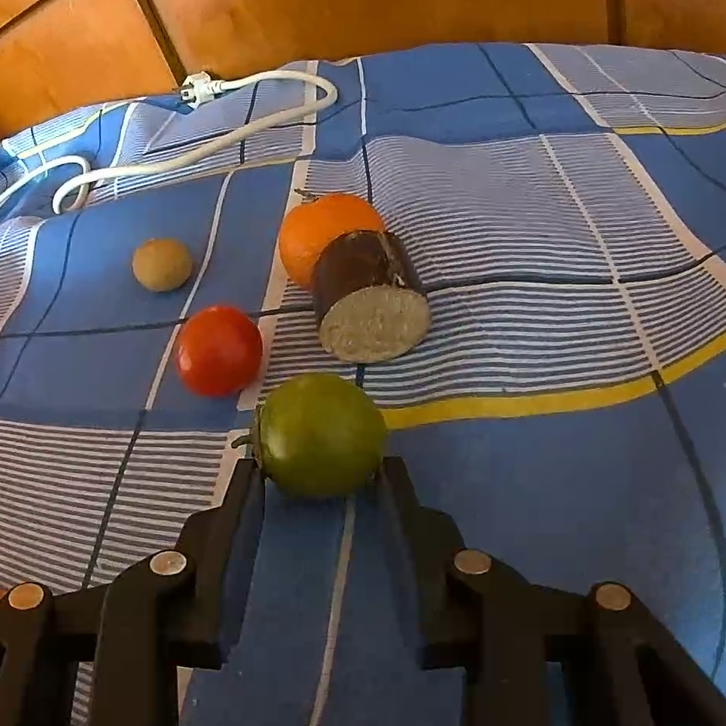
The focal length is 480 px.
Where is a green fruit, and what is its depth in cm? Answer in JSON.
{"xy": [317, 435], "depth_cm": 11.1}
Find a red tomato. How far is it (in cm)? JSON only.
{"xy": [218, 351], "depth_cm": 14.8}
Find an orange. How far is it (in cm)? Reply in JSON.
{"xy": [334, 215], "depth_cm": 15.8}
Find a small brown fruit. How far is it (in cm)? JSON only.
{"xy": [162, 264], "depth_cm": 20.0}
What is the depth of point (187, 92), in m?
0.366
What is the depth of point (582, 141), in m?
0.199
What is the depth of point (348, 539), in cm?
11.6
